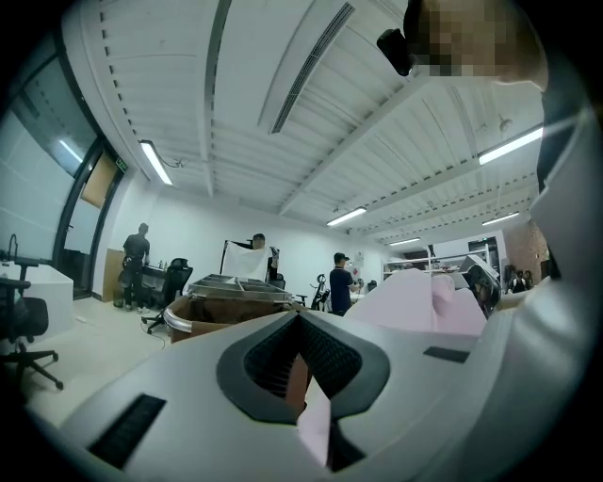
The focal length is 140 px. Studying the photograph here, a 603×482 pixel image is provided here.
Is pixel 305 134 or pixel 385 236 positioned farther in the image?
pixel 385 236

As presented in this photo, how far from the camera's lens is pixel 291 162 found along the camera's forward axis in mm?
2239

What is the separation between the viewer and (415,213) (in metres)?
3.174

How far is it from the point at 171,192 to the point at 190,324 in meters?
3.941

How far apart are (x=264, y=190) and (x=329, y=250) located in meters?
2.684

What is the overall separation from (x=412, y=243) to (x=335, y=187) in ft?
12.438

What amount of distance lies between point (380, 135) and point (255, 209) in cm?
316.2

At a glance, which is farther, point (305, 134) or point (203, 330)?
point (305, 134)

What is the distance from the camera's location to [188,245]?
274.0 centimetres

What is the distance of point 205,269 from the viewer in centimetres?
286.2

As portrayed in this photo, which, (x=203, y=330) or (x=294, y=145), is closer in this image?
(x=203, y=330)

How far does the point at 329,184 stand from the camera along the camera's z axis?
2717 millimetres

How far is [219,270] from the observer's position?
9.871 feet

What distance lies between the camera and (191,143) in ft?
5.641

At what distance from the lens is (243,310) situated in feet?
1.674

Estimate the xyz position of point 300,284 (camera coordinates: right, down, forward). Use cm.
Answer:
(1.0, 127.5, 378.5)

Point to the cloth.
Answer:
(316, 426)

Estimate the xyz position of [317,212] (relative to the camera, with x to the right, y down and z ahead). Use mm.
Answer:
(491, -744, 3970)
